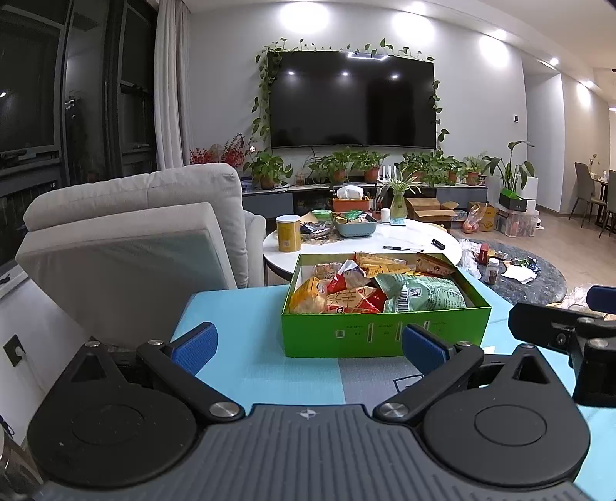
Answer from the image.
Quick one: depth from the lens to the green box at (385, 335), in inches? 12.8in
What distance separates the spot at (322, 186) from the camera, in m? 2.290m
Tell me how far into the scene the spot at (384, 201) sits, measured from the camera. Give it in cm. 130.3cm
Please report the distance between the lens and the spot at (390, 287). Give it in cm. 35.5cm
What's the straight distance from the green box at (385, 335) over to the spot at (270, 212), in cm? 205.6cm
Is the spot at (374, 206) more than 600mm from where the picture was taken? yes
